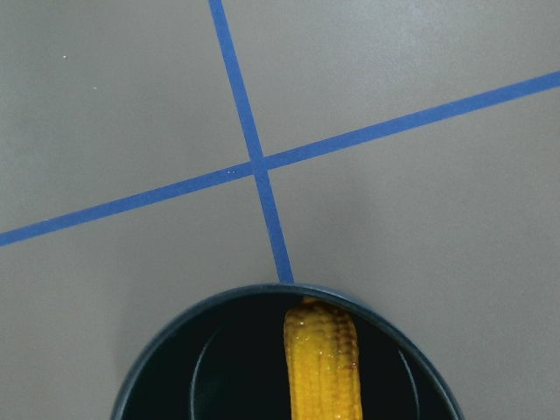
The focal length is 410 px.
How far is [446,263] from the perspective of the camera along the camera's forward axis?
10.37 inches

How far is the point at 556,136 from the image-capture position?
0.260 meters

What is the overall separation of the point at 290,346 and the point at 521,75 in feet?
0.755

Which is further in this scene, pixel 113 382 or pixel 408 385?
pixel 113 382

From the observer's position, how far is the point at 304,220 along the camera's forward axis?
28.1cm

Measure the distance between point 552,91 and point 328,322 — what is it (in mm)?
209

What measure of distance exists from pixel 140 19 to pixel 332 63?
15.6 cm

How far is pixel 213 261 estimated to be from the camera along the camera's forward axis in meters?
0.288

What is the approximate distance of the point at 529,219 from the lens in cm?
25.8

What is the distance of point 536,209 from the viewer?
25.8 cm

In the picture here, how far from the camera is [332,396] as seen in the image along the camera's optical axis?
0.752 feet

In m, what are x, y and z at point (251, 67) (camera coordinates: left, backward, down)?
(0.020, -0.299, -0.105)

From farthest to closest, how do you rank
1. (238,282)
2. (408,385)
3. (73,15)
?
(73,15)
(238,282)
(408,385)

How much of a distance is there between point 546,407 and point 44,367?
341 millimetres

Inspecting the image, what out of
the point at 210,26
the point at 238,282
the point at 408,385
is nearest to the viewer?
the point at 408,385

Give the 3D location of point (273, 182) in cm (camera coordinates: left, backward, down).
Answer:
(0.4, -28.8, -1.9)

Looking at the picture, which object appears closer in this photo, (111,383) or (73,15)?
(111,383)

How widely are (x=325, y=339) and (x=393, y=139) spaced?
14.0 cm

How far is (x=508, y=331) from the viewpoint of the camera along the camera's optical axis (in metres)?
0.253

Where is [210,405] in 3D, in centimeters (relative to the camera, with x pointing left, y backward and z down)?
(4.5, -26.5, 12.8)

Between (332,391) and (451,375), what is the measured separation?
0.083 metres

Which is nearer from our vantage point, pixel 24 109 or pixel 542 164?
pixel 542 164

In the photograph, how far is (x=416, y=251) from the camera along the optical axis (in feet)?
0.876
